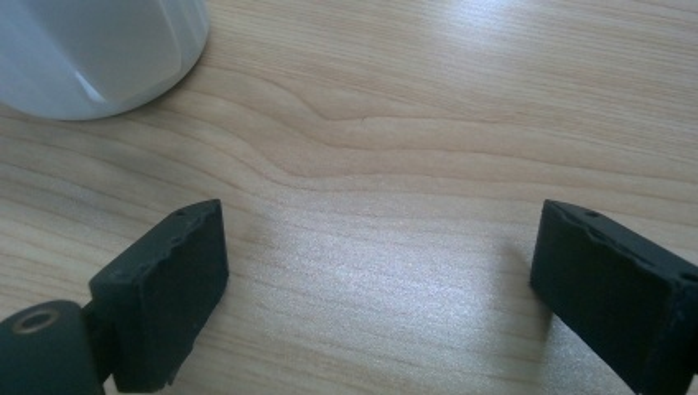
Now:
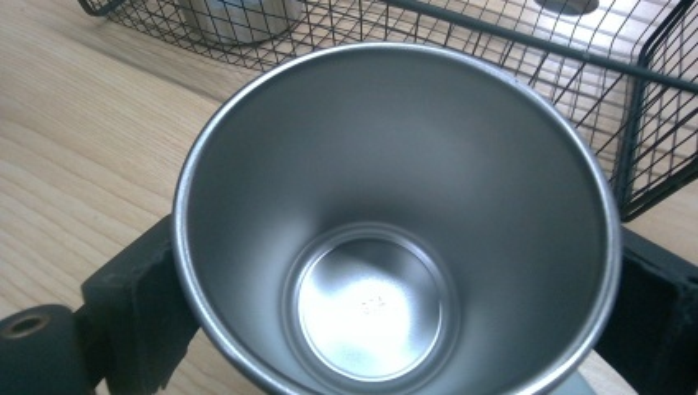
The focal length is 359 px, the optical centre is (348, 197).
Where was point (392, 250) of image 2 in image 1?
out of view
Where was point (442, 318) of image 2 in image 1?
out of view
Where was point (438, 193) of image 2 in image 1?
out of view
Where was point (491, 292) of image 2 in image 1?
out of view
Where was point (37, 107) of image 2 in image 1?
out of view
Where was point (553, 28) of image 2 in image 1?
out of view
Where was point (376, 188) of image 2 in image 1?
out of view
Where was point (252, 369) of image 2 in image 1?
out of view
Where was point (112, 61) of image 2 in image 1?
out of view
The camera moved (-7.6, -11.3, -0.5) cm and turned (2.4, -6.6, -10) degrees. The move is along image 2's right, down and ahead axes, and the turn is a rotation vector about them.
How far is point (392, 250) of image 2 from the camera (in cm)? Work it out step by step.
Same point in image 1: out of view, so can't triangulate
Depth ≈ 11.7 cm
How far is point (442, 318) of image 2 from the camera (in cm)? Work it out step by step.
Same point in image 1: out of view, so can't triangulate
Depth ≈ 10.3 cm
